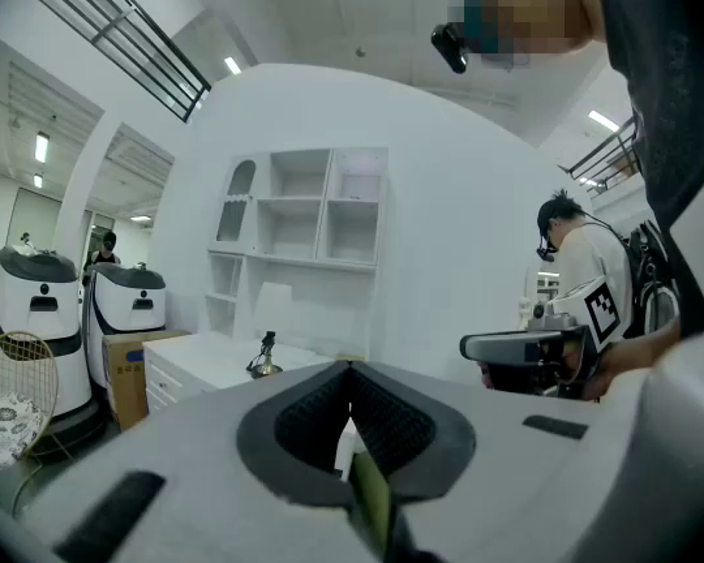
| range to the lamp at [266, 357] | 28.9 inches |
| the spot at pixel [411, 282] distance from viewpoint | 43.0 inches |
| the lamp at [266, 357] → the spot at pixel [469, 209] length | 52.9 inches |
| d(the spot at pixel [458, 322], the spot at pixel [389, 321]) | 15.6 inches |
